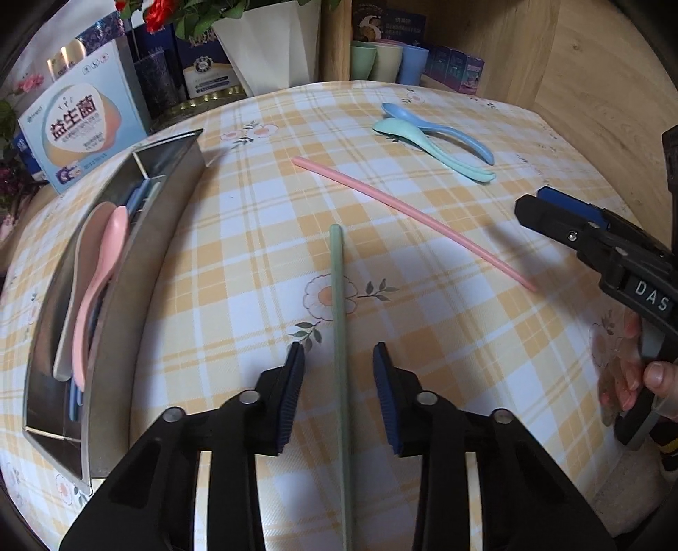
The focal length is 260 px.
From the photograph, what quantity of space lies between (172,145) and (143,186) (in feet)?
0.175

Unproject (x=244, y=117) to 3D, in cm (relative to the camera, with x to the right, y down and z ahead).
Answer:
(-12.5, -22.1, 28.5)

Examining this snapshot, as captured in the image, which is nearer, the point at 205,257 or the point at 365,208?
the point at 205,257

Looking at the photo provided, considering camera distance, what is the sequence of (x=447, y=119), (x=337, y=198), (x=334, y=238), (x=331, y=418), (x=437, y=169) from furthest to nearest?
(x=447, y=119) > (x=437, y=169) > (x=337, y=198) > (x=334, y=238) > (x=331, y=418)

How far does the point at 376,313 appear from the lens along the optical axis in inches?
5.67

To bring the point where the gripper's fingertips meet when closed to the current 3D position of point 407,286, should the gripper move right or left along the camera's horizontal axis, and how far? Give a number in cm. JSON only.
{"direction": "right", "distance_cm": 4.3}

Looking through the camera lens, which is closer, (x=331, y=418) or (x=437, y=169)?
(x=331, y=418)

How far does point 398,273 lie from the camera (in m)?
0.158

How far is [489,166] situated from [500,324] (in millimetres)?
196

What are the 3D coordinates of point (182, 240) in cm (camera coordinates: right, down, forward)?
(-11.8, -3.2, 17.2)

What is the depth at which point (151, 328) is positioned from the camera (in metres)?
0.134

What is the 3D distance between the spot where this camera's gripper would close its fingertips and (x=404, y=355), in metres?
0.036

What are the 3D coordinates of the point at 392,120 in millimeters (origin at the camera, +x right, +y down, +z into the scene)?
(61, -178, 244)

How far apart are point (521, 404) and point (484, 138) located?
0.329 m

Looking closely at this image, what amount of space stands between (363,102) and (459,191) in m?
0.216

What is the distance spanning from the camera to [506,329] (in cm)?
13.8

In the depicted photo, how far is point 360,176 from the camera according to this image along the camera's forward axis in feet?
0.687

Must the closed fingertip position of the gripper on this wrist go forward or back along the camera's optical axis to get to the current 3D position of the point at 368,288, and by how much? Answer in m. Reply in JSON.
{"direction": "forward", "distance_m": 0.022}

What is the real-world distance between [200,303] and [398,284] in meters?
0.122

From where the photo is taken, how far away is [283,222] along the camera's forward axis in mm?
180

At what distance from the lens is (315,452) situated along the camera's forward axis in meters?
0.104

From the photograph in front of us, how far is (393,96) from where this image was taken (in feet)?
1.072

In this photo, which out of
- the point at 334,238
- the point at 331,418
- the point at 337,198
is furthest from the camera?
the point at 337,198

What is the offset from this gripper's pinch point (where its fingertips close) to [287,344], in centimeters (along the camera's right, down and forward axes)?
(-2.6, -0.2, 0.3)

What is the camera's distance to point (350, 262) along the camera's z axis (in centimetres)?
16.2

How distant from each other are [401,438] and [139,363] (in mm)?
153

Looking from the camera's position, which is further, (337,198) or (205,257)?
(337,198)
